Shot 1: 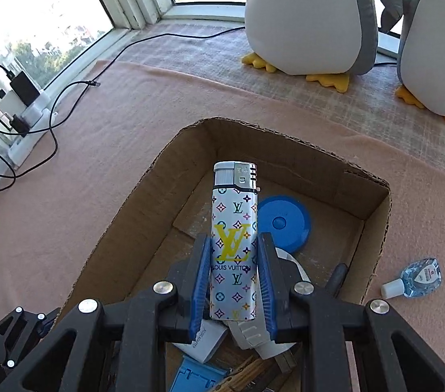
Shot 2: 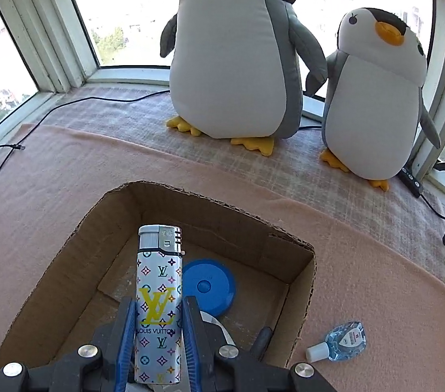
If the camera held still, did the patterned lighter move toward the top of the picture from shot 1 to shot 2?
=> no
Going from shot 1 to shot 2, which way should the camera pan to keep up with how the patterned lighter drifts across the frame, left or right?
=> left
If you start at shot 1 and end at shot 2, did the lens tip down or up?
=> up
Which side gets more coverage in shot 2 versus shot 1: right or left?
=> right
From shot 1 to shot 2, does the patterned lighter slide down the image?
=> yes
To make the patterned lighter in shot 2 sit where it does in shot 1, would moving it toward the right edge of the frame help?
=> yes
